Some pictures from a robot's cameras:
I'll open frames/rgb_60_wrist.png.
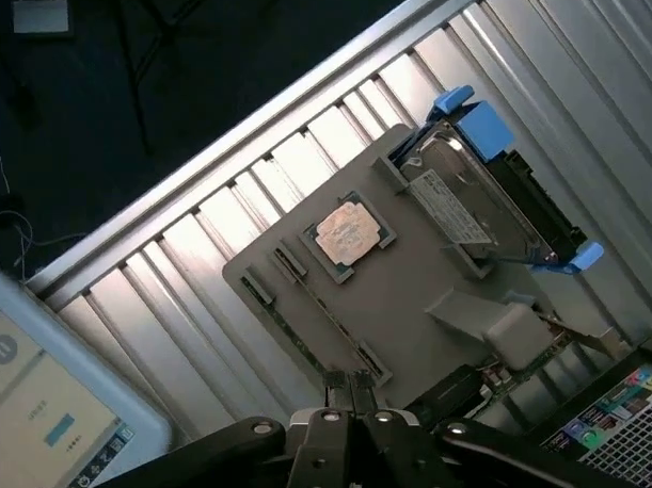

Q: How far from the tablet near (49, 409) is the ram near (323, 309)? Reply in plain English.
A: From the ram near (323, 309) to the tablet near (49, 409) it is 0.235 m.
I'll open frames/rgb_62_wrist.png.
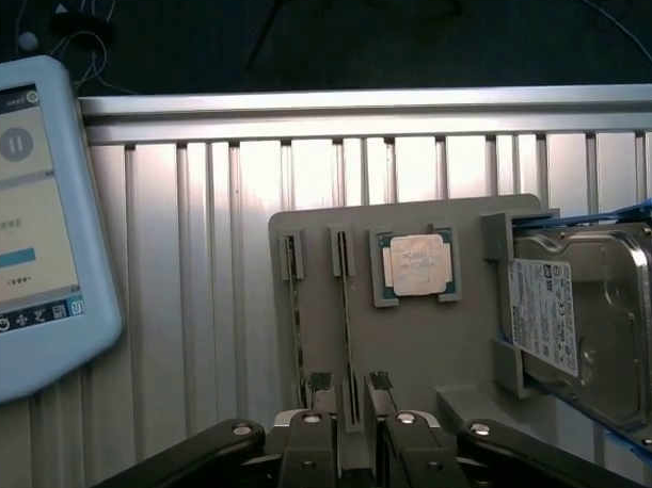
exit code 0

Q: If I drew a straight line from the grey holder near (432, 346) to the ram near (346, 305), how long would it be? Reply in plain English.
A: Between the grey holder near (432, 346) and the ram near (346, 305), the distance is 0.074 m.
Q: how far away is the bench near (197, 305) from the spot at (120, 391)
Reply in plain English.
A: From the spot at (120, 391) to the bench near (197, 305) it is 0.088 m.
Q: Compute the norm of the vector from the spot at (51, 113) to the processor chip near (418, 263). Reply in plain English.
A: The vector from the spot at (51, 113) to the processor chip near (418, 263) has a length of 0.280 m.
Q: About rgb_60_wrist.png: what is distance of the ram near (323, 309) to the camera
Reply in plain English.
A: Measured from the camera, the ram near (323, 309) is 0.362 m away.
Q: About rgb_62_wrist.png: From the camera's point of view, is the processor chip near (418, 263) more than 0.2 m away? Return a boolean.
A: True
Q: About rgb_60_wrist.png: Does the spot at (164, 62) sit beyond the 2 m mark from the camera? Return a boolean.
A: False
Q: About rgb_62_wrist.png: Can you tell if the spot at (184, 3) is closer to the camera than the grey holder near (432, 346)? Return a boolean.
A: False
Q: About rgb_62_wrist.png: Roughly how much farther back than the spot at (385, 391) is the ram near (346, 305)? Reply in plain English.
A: The range offset of the ram near (346, 305) beyond the spot at (385, 391) is 0.178 m.
